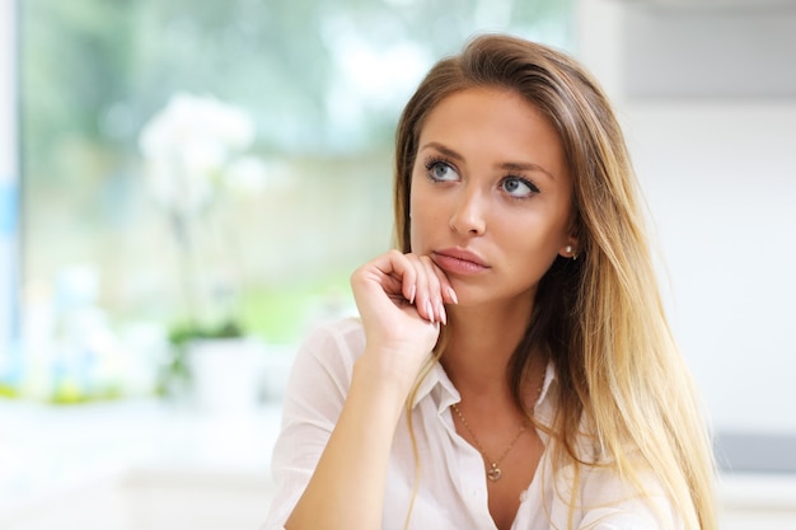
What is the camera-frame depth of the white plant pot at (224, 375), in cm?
282.8
